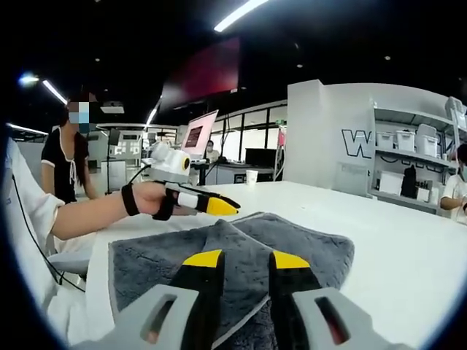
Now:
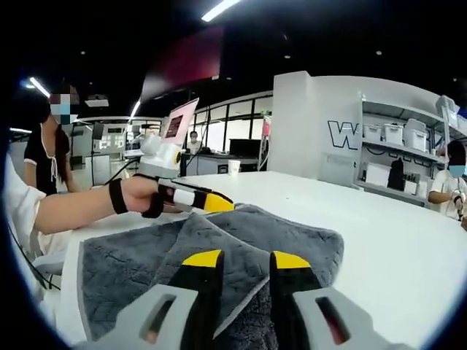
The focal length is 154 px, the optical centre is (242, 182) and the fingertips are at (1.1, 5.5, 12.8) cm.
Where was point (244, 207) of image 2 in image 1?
[264, 215]
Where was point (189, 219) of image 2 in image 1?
[216, 225]
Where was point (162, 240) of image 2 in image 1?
[191, 243]
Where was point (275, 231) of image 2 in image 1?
[293, 237]
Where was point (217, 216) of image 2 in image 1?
[241, 222]
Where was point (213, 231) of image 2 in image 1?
[239, 236]
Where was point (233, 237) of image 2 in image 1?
[257, 242]
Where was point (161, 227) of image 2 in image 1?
[189, 231]
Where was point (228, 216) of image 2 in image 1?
[250, 223]
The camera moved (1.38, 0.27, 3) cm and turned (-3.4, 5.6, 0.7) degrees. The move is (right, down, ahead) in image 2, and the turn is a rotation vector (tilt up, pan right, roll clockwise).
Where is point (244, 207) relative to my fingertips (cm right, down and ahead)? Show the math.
Match in image 1: (264, 215)
Lens distortion: small
With the camera's turn undone = (264, 215) rotated by (3.4, -5.6, -0.7) degrees = (249, 205)
Parallax in x = 249 - 244 = 5 px, too small to triangulate
Depth by eye ≈ 33.0 cm
Right of the camera = (x - centre x) × depth / focal length = (244 - 242) × 33.0 / 154 = 0.4 cm
Down from the camera = (y - centre y) × depth / focal length = (207 - 182) × 33.0 / 154 = 5.4 cm
From the fingertips = (right, down, depth) - fingertips = (0.4, 5.4, 33.0) - (1.1, 5.5, 12.8) = (-0.7, -0.1, 20.2) cm
Between the fingers? no
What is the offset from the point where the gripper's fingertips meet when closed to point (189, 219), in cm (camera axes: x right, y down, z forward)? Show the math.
Match in image 1: (216, 225)
Lens distortion: too large to triangulate
Depth by eye ≈ 21.8 cm
Right of the camera ≈ -8.0 cm
Down from the camera ≈ 5.7 cm
From the fingertips = (right, down, depth) - fingertips = (-8.0, 5.7, 21.8) - (1.1, 5.5, 12.8) = (-9.1, 0.2, 9.0) cm
Between the fingers? no
